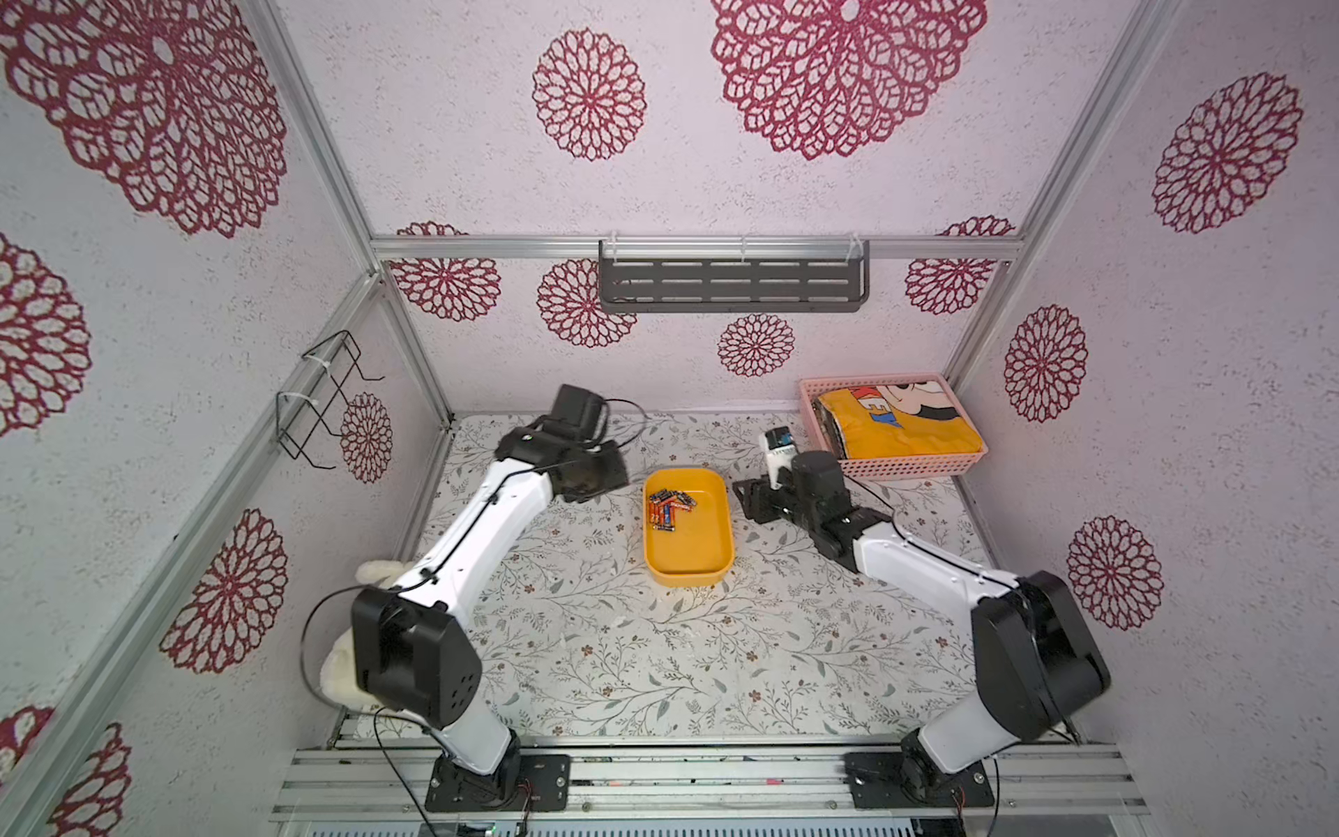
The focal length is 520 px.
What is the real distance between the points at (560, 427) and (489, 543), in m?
0.199
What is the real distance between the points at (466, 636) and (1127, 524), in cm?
91.7
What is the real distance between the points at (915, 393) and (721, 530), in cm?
57.1
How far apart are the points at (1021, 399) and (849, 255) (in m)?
0.438
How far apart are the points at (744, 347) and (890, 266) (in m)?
0.326
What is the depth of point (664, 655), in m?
0.880
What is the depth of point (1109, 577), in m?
0.800
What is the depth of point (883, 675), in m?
0.858
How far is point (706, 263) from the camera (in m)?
0.956
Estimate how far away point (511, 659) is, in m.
0.876
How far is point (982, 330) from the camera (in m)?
1.079
